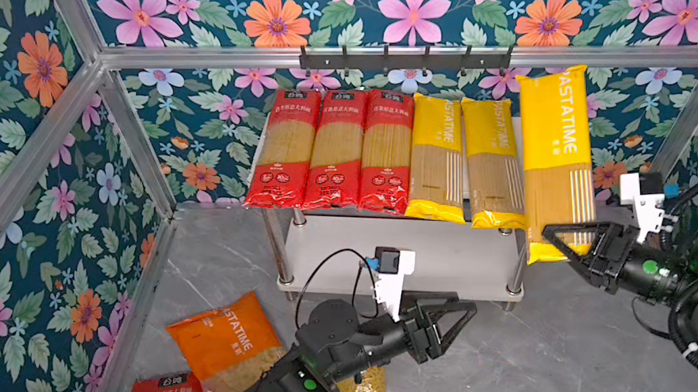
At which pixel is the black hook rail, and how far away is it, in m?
(345, 63), 0.938 m
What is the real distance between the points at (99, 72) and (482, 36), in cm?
73.8
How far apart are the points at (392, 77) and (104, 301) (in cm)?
75.1
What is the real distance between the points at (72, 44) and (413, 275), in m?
0.783
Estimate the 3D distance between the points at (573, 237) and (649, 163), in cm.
71.8
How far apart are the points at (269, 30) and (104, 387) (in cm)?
77.1
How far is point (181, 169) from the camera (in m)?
1.186
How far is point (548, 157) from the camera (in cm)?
64.6
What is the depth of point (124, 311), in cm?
109.8
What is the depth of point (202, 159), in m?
1.163
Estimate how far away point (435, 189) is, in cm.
73.9
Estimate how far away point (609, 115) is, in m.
1.059
